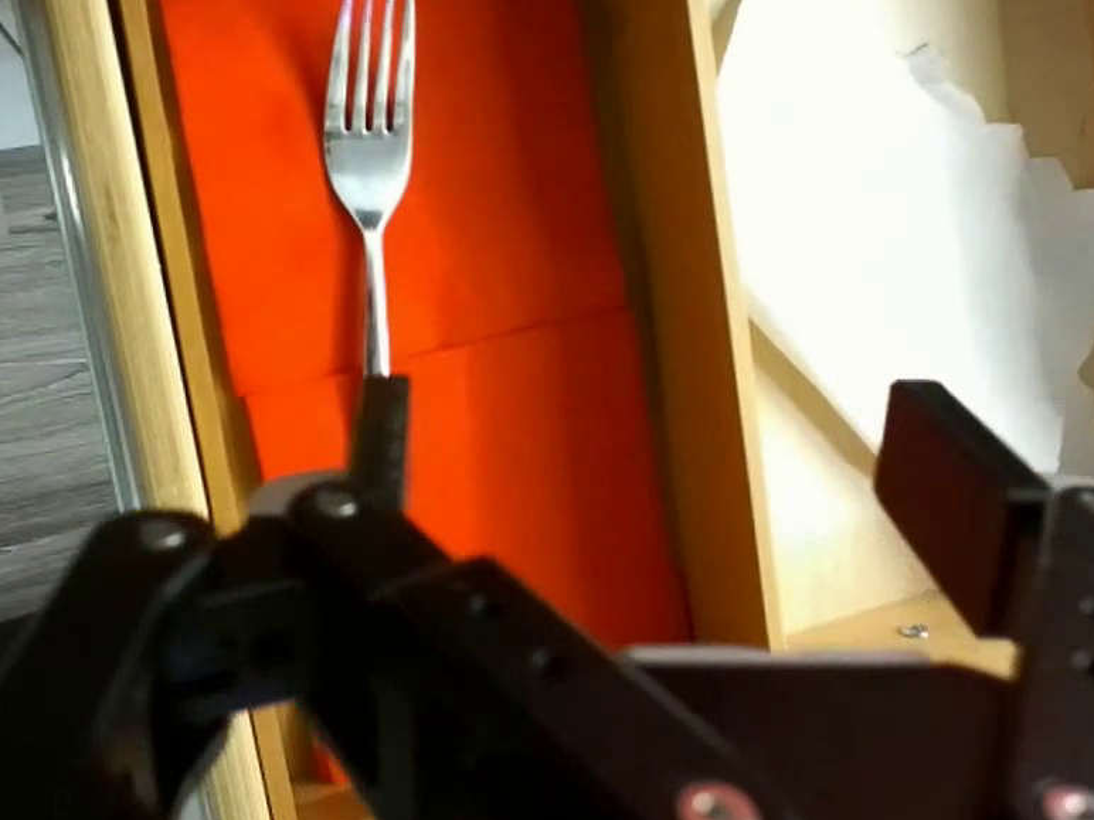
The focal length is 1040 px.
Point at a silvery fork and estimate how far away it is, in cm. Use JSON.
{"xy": [369, 135], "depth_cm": 31.5}
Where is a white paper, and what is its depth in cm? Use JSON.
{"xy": [941, 269], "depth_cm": 38.2}
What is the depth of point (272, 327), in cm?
31.3
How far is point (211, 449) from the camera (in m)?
0.264
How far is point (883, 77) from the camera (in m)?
0.375
